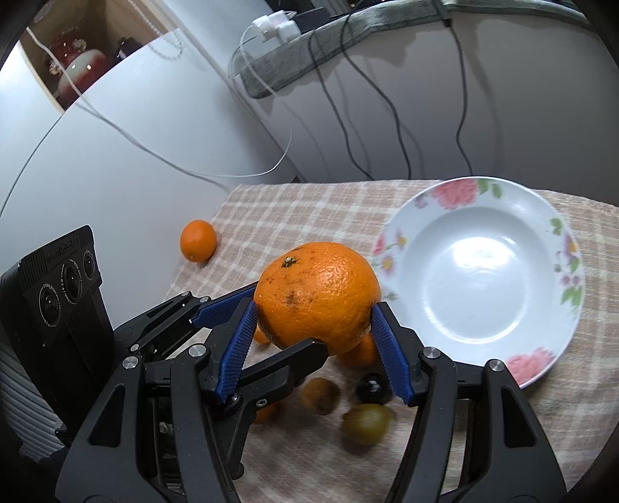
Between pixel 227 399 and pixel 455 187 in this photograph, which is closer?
pixel 227 399

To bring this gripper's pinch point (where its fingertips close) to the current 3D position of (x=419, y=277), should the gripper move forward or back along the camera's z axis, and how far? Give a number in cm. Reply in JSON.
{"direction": "forward", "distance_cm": 5.0}

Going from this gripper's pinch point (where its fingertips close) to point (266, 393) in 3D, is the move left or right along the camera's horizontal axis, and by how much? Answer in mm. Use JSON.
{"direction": "left", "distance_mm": 18}

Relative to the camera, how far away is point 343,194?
29.6 centimetres

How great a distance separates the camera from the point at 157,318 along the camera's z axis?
13.8 centimetres

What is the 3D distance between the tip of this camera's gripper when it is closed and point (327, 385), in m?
0.077

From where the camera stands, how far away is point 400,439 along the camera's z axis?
118mm

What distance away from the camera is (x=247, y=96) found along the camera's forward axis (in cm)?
44.4

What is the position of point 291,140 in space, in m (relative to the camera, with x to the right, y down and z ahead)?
(-0.047, -0.248, 0.532)

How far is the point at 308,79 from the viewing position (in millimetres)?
359

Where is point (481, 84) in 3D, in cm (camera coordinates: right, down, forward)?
(24.8, -23.3, 21.9)

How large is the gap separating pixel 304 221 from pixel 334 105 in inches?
10.12

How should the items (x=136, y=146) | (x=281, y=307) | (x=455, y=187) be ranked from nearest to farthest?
(x=281, y=307), (x=455, y=187), (x=136, y=146)

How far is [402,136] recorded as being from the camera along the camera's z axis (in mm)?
389

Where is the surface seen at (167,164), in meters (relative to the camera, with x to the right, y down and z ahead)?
(-0.273, -0.152, 0.373)

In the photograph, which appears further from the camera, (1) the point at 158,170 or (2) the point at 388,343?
(1) the point at 158,170

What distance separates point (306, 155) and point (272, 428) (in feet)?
1.801

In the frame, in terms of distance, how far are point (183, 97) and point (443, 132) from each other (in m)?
0.497

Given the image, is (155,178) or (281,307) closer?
(281,307)

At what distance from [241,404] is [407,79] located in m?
0.419

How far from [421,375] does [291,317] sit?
0.205ft

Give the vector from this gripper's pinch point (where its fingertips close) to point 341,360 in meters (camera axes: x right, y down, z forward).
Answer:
(0.020, 0.048, 0.030)

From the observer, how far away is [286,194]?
35.8cm

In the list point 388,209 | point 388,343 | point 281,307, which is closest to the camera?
point 388,343

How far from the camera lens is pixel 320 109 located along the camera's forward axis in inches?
16.40

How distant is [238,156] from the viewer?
1.616 feet

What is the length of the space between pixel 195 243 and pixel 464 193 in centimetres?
36.6
